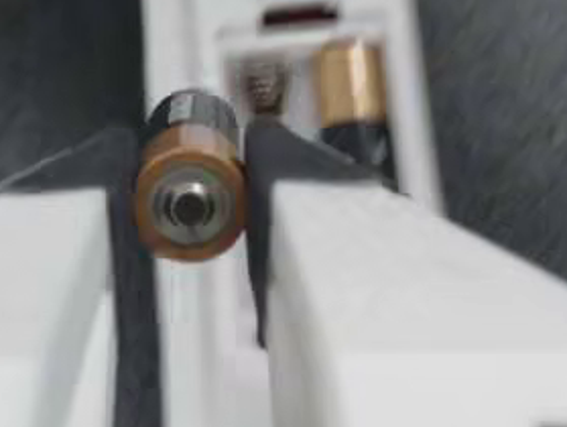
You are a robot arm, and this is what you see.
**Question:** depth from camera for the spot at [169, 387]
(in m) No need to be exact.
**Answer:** Around 0.25 metres.

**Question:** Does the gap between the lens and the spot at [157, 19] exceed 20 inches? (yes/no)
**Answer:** No.

